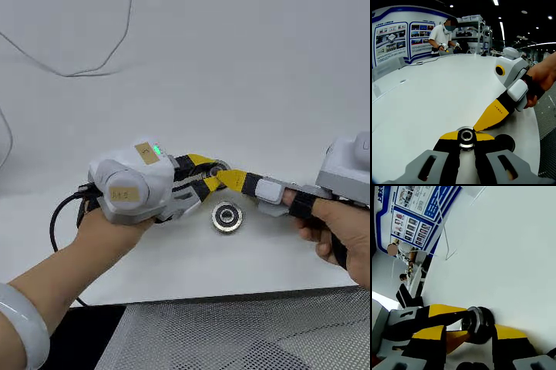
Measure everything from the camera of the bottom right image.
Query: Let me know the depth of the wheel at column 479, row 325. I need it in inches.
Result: 4.9
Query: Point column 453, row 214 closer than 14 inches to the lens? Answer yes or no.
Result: No.
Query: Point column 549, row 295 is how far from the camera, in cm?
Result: 8.7
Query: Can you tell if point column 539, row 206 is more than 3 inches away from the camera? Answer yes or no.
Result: Yes.
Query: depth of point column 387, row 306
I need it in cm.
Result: 385.3
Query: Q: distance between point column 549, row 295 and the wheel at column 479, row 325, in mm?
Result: 71
